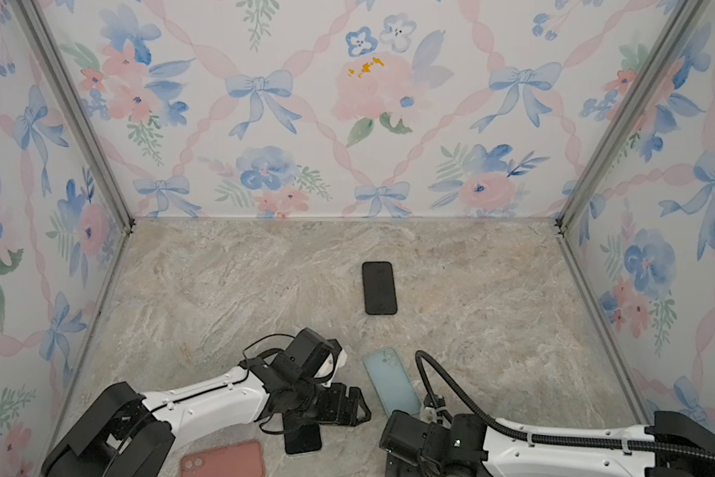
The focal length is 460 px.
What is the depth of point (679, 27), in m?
0.848
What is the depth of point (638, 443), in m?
0.467
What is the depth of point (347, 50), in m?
0.924
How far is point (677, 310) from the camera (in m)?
0.895
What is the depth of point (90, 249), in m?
1.105
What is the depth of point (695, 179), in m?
0.845
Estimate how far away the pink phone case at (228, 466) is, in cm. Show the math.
Opposite edges: (191, 476), (264, 457)
Real size ~ 13.4 cm
Size in pixels = sqrt((264 - 191)**2 + (476 - 457)**2) = 75 px
Depth = focal length * real size / size in pixels = 460 * 13.4 / 75 = 82.2 cm
